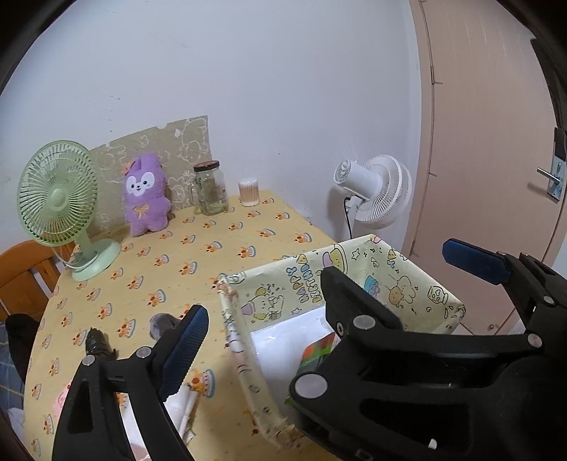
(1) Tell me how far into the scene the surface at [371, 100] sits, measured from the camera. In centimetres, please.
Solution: 72.9 centimetres
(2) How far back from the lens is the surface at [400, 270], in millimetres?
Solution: 217 millimetres
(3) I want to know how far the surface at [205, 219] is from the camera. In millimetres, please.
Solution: 555 millimetres
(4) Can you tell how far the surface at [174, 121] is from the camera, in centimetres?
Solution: 49.6 centimetres
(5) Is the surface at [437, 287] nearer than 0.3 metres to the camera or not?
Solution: Yep
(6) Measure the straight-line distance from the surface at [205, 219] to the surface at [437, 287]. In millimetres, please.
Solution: 539 millimetres
